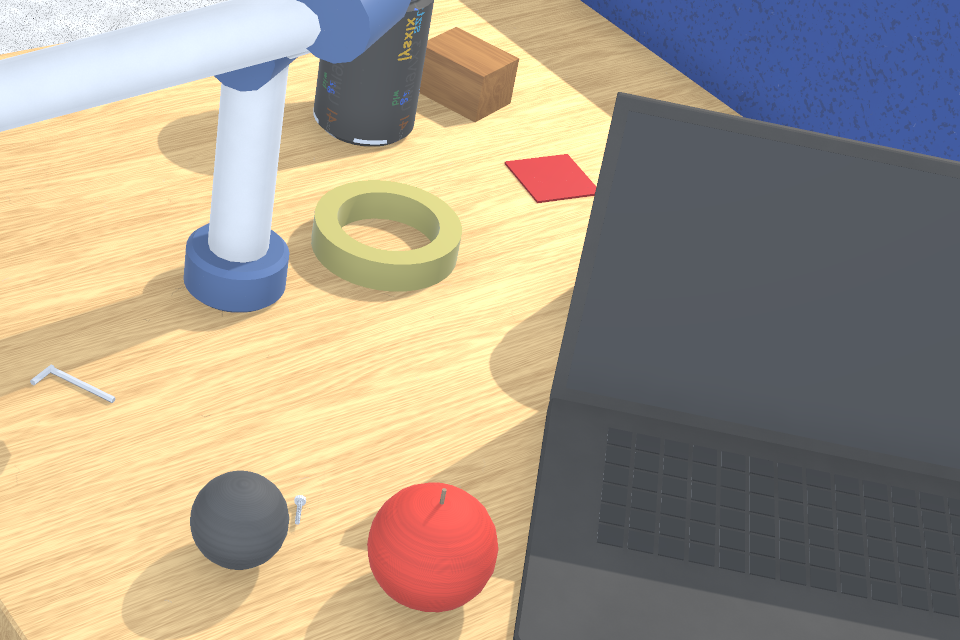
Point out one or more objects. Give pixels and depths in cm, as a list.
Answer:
- hex key [72,381]: 112.9 cm

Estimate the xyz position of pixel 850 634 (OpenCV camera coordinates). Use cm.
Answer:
(22.0, 18.7, 104.6)

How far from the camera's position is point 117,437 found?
109.7 centimetres

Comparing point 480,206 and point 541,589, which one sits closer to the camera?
point 541,589

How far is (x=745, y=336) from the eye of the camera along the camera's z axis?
3.787ft

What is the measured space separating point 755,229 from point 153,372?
1.316ft

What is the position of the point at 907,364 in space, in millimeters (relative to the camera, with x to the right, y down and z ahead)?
(279, 29, 1152)

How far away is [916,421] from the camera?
116.6cm

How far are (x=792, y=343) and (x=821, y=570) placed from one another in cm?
15.5

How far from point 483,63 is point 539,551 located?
1.780 ft

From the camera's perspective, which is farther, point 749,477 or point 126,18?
point 126,18

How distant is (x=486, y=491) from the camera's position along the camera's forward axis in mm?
1113

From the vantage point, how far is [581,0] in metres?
1.69

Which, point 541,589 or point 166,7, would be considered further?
point 166,7

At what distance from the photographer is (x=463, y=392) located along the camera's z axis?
46.79 inches

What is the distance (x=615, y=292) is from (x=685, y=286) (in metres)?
0.05

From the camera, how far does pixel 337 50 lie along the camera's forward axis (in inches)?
42.21

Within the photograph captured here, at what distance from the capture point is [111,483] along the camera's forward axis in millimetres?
1064
